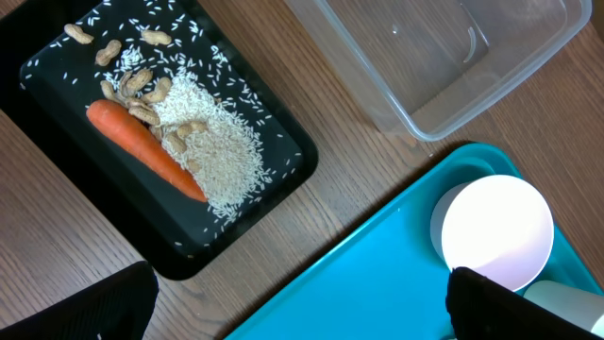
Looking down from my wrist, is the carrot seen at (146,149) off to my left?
Yes.
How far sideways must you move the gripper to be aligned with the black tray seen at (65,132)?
Around 23.3 cm left.
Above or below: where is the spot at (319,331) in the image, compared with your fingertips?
In the image, the spot at (319,331) is below the fingertips.
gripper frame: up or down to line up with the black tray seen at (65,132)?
Go down.
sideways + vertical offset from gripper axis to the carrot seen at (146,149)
Shift 14.7 cm left and 3.7 cm down.
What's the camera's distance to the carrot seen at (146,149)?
It's about 28.7 cm away.
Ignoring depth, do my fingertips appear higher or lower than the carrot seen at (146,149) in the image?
In the image, the fingertips appear lower than the carrot seen at (146,149).
